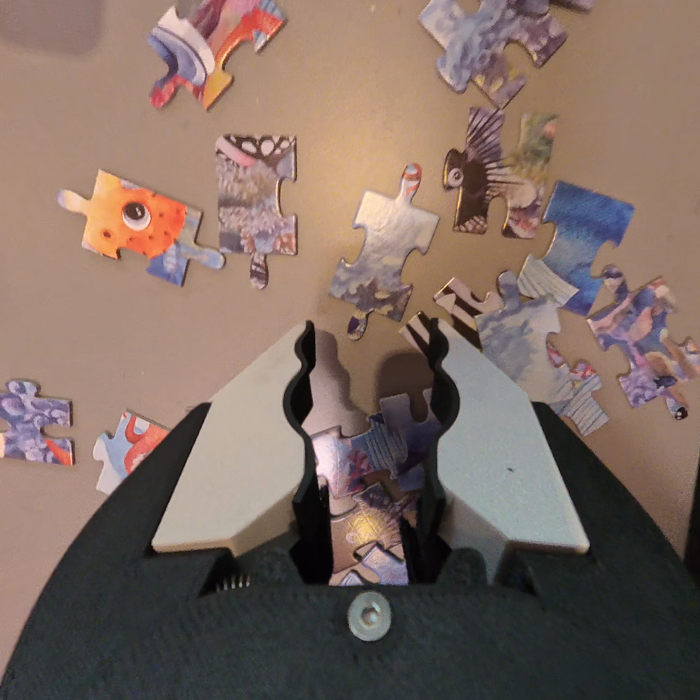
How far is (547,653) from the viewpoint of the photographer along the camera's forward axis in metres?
0.043

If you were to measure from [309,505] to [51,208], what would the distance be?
183 mm

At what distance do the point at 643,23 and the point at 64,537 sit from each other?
348mm

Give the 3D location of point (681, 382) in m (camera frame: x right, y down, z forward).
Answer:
(0.147, 0.015, 0.151)

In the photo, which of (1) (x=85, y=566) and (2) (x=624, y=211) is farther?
(2) (x=624, y=211)

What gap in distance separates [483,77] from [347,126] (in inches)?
2.20

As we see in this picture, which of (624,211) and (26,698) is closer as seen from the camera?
(26,698)

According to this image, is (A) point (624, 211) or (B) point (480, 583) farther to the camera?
(A) point (624, 211)

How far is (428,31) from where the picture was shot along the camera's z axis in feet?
0.471

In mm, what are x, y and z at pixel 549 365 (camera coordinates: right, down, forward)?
(89, 7, 155)

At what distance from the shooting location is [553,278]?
15.1 centimetres

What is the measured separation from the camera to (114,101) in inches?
6.39

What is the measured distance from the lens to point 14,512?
0.201 meters

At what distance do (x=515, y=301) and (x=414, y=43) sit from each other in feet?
0.355

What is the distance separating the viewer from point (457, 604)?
0.048 metres

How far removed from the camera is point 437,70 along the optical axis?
0.476 feet

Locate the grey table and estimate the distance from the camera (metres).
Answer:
[32,314], 0.182 metres

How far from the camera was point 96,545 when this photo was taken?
0.207ft
